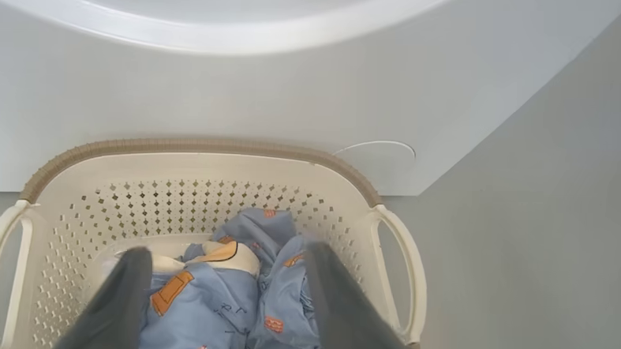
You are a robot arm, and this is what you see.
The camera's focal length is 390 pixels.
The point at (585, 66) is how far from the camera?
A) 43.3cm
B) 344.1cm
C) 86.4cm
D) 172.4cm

C

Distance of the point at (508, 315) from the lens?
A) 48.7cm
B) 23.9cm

A

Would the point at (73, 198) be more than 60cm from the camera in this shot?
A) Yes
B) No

B

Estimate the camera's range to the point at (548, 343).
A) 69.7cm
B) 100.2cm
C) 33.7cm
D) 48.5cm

D

